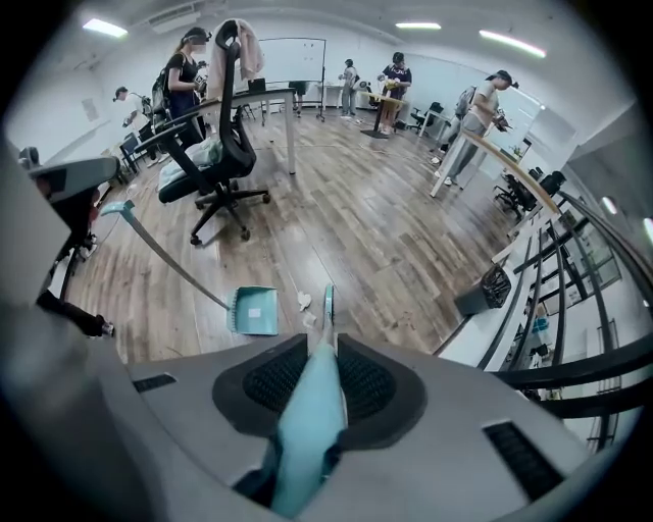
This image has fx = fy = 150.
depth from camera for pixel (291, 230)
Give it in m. 1.011
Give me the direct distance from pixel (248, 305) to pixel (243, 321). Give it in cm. 8.8
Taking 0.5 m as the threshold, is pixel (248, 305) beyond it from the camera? yep
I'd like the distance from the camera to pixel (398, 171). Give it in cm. 158.4
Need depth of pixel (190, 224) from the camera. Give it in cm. 99.4
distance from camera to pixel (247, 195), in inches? 40.4
